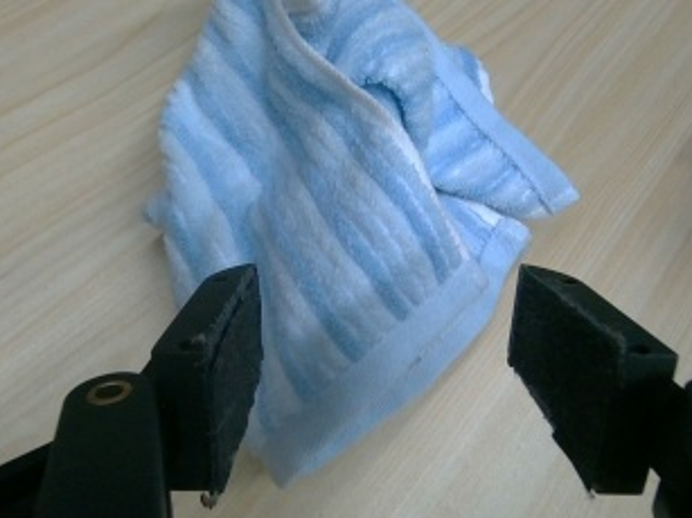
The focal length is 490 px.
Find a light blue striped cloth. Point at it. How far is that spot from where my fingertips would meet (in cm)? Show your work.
Where the fingertips would meet: pixel (389, 298), depth: about 11.2 cm
Light blue striped cloth: pixel (357, 179), depth: about 14.9 cm
Ahead = object depth - fingertip depth = 14.9 - 11.2 = 3.7 cm
Right of the fingertips: about -0.6 cm
Down from the fingertips: about -3.4 cm
Straight-line distance = sqrt(ahead^2 + right^2 + down^2) = sqrt(3.7^2 + (-0.6)^2 + (-3.4)^2) = 5.1 cm
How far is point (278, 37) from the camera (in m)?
0.171
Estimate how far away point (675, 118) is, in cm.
28.5
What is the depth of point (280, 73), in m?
0.171
